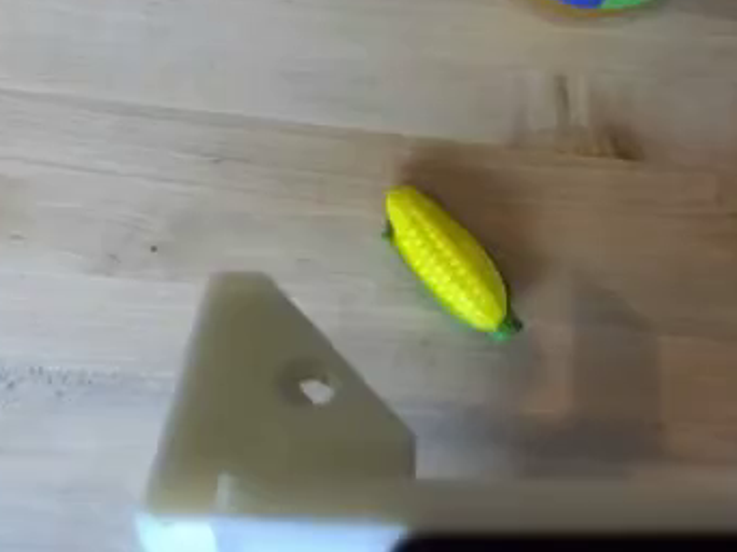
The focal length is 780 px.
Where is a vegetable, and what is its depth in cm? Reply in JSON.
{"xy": [442, 253], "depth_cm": 37.6}
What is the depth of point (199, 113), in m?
0.43
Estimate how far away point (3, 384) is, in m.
0.38
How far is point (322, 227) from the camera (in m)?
0.42
